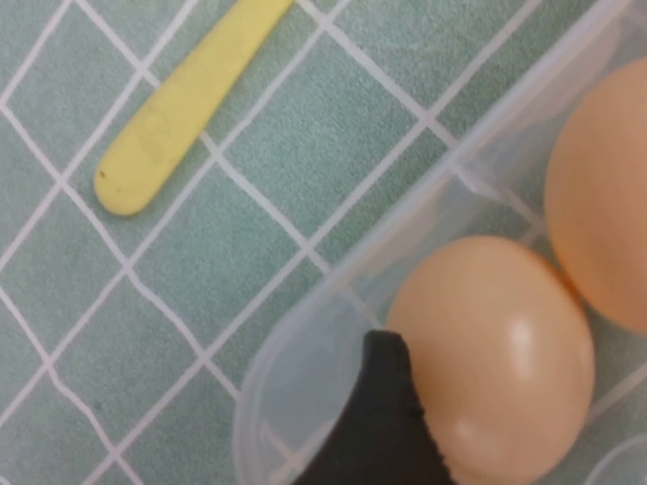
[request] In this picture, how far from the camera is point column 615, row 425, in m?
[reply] 0.146 m
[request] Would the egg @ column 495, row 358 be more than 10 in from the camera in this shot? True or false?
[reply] false
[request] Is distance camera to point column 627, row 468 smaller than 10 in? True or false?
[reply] true
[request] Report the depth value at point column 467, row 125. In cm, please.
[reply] 16.2 cm
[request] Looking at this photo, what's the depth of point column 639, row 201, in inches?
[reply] 4.0 in
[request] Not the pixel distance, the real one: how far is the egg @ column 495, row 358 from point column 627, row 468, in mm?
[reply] 56 mm
